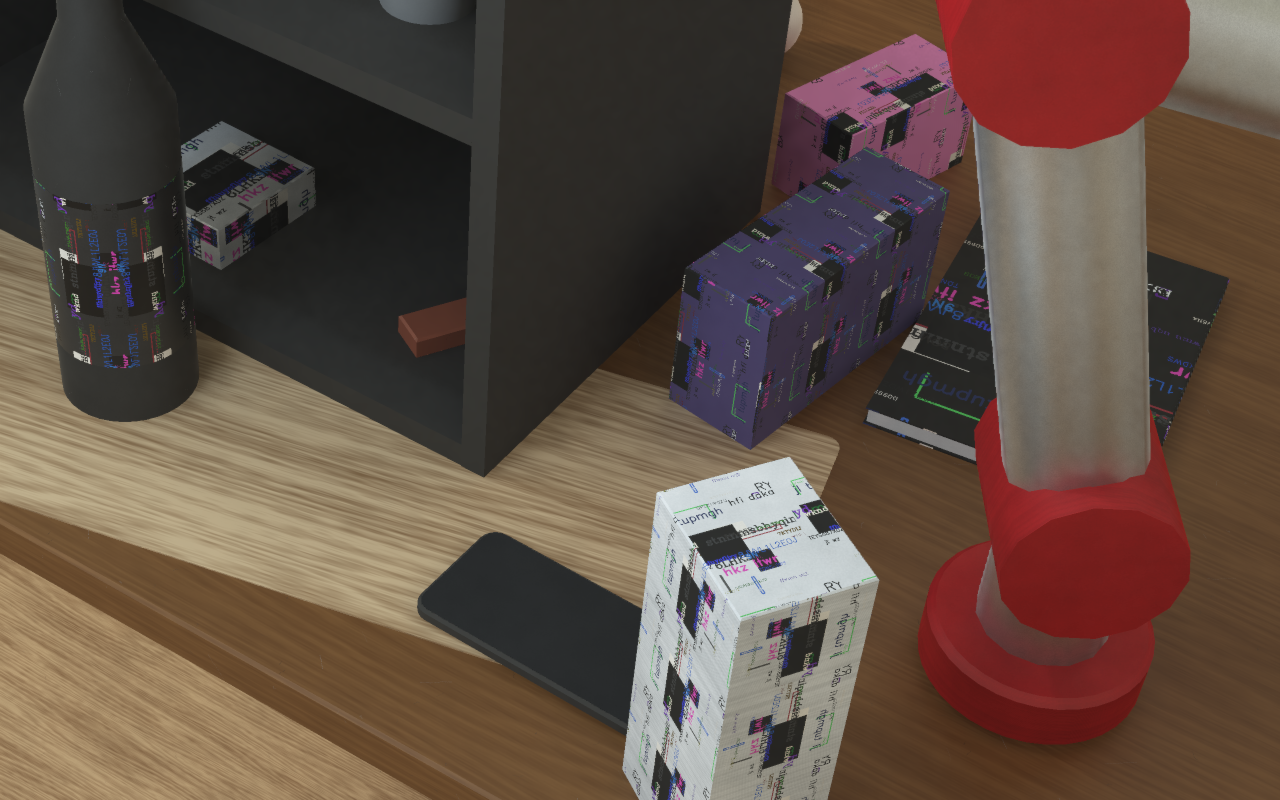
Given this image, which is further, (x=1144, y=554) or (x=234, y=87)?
(x=234, y=87)

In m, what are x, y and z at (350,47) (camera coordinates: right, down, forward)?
(-0.144, -0.176, 1.010)

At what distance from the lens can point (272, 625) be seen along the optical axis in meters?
1.028

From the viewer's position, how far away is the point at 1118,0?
0.738 meters

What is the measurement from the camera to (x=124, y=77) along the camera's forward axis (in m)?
1.001

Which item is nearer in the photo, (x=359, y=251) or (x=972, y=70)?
(x=972, y=70)

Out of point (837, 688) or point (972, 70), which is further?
point (837, 688)

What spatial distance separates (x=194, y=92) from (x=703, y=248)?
36.2 cm

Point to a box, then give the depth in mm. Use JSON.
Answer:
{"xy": [240, 192], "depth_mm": 1218}

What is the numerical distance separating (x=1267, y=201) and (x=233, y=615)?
0.767 metres

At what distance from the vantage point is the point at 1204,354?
4.116 ft

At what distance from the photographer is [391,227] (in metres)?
1.254

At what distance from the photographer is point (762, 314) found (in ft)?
3.581

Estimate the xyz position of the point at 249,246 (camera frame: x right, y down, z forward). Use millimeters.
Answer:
(-235, -93, 1223)

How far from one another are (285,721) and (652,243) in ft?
3.598

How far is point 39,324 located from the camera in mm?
1183

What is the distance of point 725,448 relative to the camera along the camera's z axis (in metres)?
1.153

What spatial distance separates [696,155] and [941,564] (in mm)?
282
